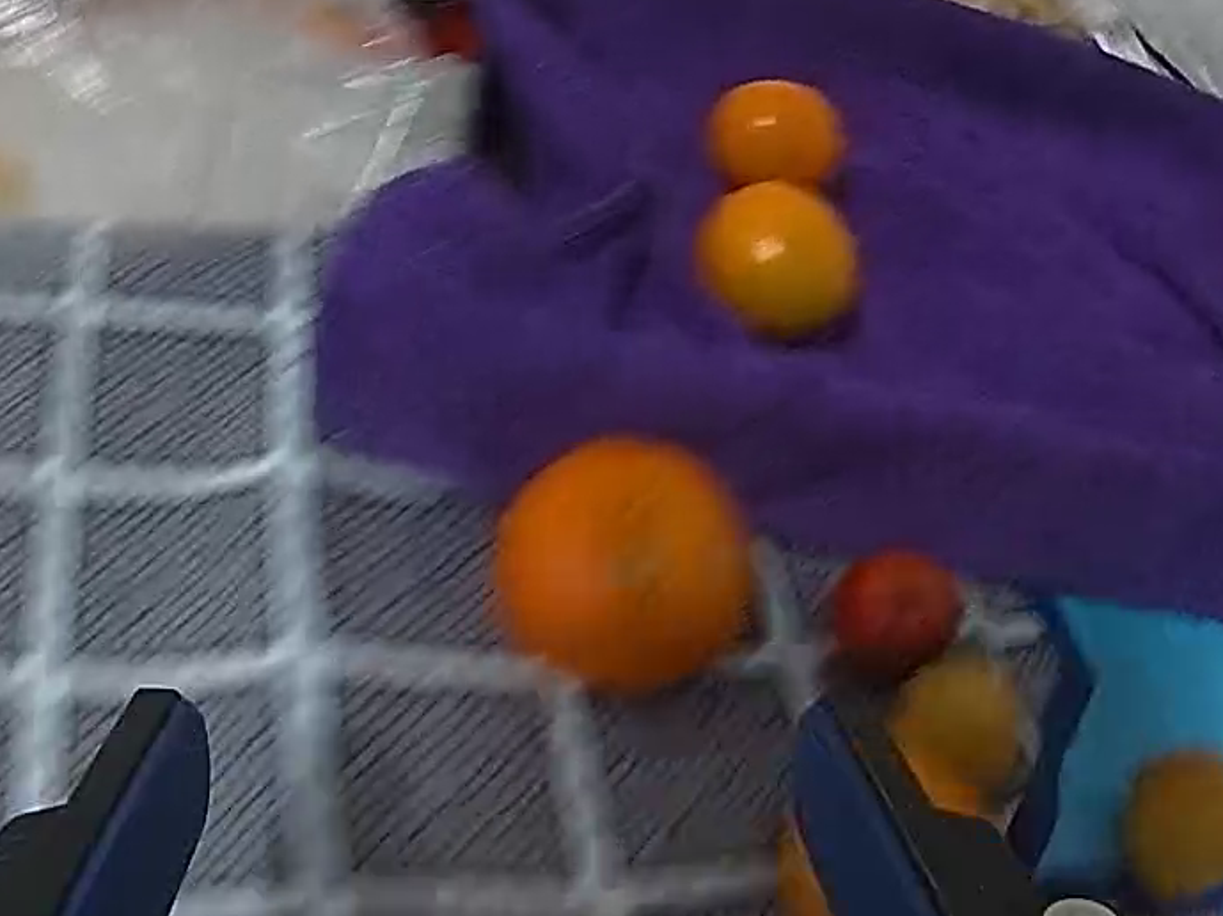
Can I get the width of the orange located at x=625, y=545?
Looks like 4.0 centimeters.

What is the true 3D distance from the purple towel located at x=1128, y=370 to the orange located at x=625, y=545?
17.3 centimeters or so.

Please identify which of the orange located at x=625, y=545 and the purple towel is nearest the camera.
The closer one is the orange.

